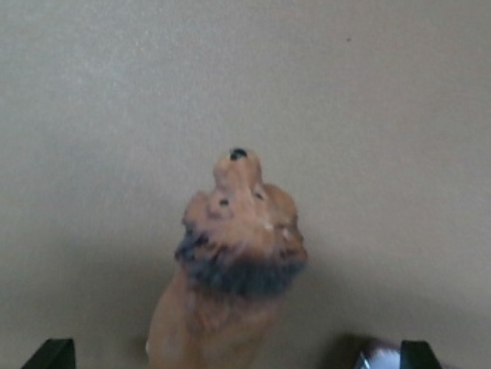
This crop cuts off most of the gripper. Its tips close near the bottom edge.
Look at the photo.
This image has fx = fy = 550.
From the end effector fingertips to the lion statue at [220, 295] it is 3.9 cm.
